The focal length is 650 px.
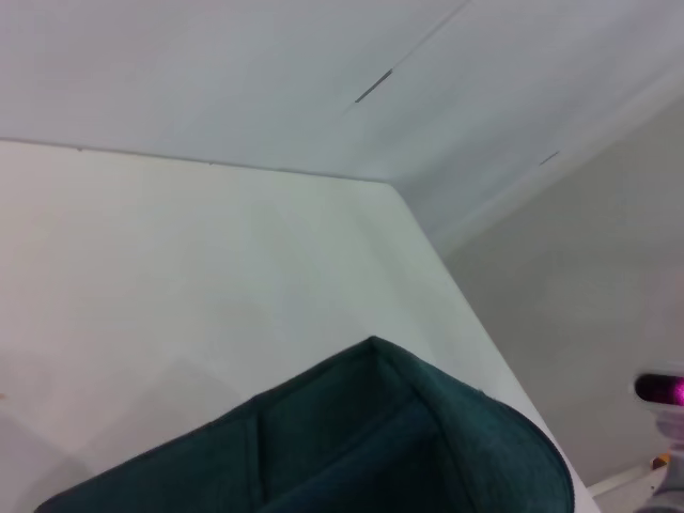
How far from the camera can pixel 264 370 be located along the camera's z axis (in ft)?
1.513

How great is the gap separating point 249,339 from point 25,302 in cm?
16.3

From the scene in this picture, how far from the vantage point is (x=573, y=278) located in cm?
143.2

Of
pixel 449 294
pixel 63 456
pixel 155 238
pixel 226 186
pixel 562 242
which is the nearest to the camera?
pixel 63 456

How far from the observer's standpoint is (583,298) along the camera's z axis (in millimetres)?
1425

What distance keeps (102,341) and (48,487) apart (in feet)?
0.293

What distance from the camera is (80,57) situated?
359mm

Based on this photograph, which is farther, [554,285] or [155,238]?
[554,285]

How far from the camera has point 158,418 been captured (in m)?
0.368

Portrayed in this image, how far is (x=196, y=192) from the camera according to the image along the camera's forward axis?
1.694 feet

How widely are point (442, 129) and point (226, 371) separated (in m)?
0.439

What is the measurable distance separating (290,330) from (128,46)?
24.0 cm

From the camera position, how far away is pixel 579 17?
2.112ft

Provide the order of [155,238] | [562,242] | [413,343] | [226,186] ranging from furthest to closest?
[562,242] → [413,343] → [226,186] → [155,238]

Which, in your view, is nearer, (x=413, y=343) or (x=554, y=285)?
(x=413, y=343)

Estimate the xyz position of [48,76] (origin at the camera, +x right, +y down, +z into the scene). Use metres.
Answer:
(-0.158, -0.101, 0.362)

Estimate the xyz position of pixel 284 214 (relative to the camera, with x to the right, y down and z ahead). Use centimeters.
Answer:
(-4.7, -4.2, 60.5)

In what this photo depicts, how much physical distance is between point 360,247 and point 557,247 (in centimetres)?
88.4

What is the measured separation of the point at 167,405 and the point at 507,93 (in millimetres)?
543

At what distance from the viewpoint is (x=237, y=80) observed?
45.4cm

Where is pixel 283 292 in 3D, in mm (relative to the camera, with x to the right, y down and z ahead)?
(-42, 27, 534)

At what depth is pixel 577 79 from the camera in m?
0.827
